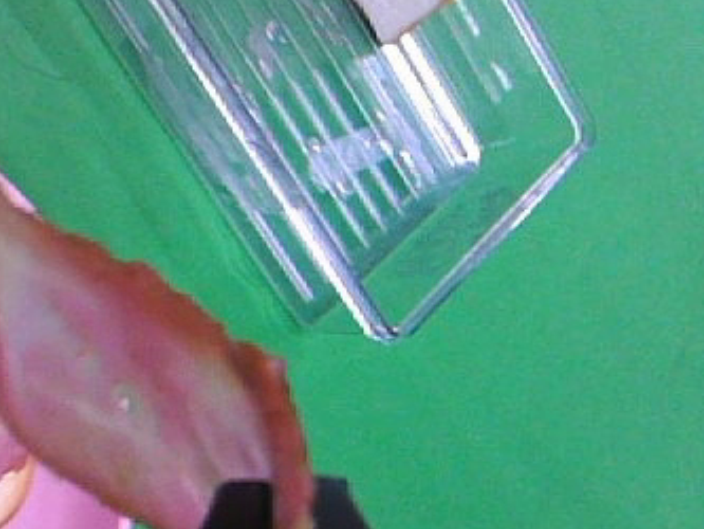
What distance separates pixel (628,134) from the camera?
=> 48.2 cm
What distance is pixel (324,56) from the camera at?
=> 37.8 cm
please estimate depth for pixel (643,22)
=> 49.9 cm
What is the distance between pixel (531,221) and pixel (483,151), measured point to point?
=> 3.9 cm
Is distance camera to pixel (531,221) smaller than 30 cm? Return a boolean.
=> false
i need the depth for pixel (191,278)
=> 33.4 cm
